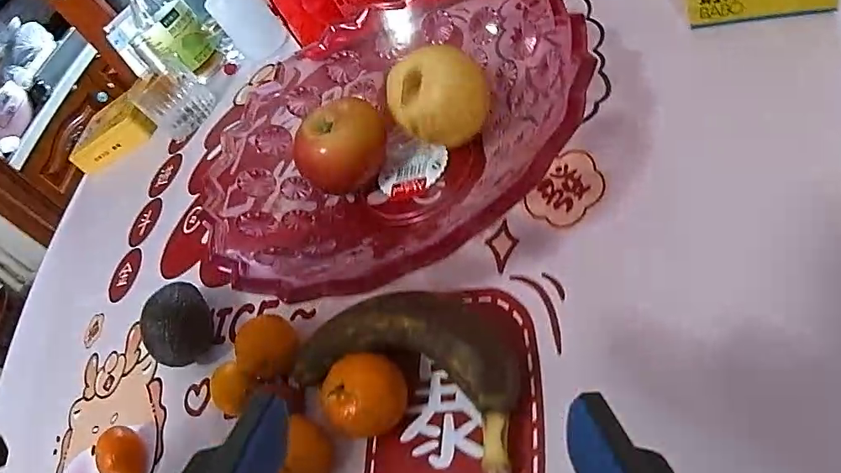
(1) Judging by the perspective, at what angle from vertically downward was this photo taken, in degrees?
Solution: approximately 43°
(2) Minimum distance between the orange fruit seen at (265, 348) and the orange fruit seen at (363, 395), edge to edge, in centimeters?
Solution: approximately 5 cm
